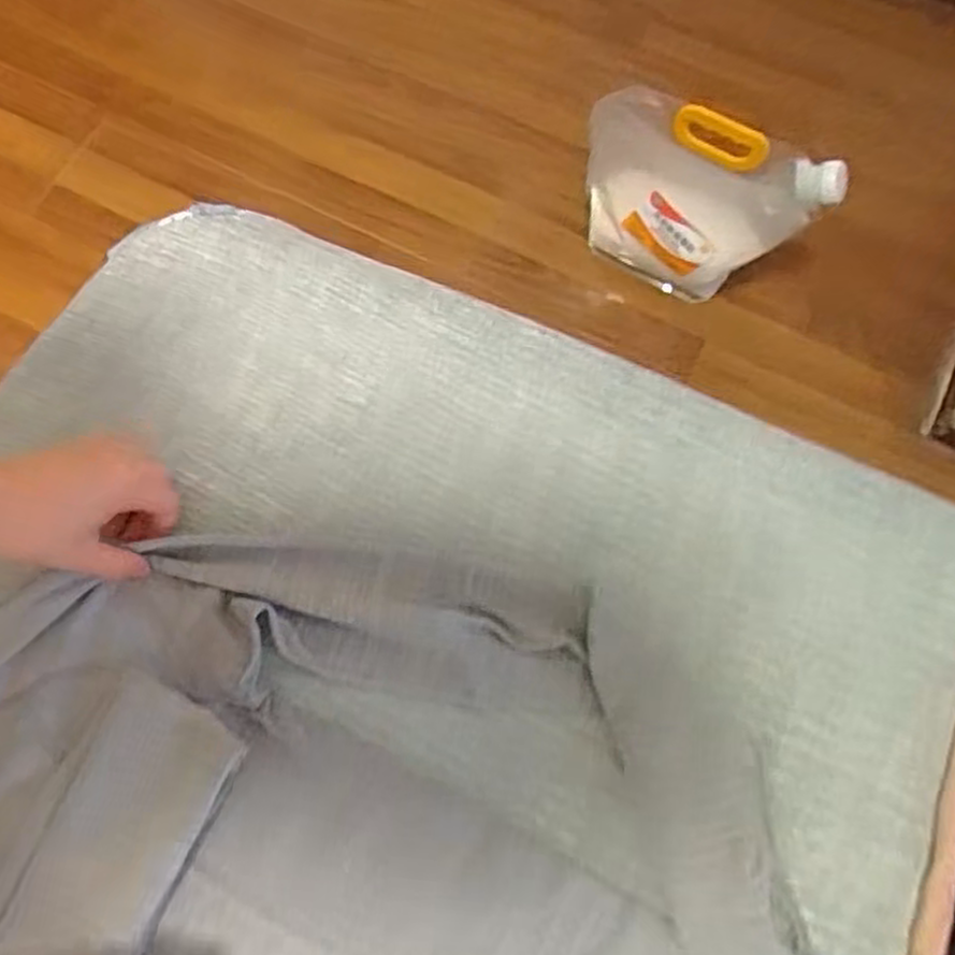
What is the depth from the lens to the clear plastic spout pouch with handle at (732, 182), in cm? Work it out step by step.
Opposite edges: (593, 107), (840, 204)
Real size parallel to the image plane ≈ 31.9 cm
Size in the image = √((840 - 593)² + (204 - 107)²) = 265 px
Focal length ≈ 820 px
Distance = focal length · real size / size in the image = 820 · 31.9 / 265 = 98.7 cm
